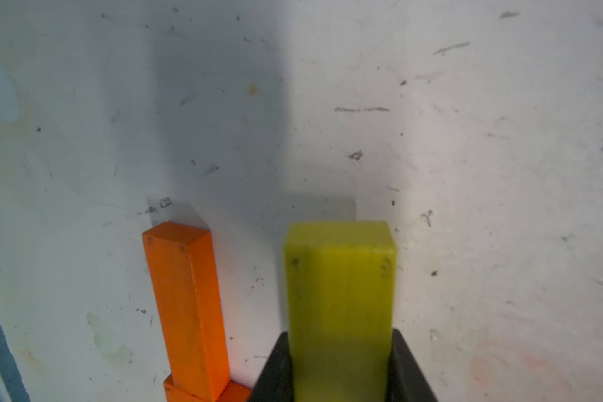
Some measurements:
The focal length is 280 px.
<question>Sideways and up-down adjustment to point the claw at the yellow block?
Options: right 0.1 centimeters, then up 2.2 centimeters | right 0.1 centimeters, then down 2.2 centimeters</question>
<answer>right 0.1 centimeters, then up 2.2 centimeters</answer>
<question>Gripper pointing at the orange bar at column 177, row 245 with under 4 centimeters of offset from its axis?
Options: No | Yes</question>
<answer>No</answer>
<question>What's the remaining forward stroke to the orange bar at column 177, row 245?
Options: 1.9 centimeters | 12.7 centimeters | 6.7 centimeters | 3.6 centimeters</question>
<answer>3.6 centimeters</answer>
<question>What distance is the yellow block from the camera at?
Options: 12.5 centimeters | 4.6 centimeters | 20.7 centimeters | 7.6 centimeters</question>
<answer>7.6 centimeters</answer>
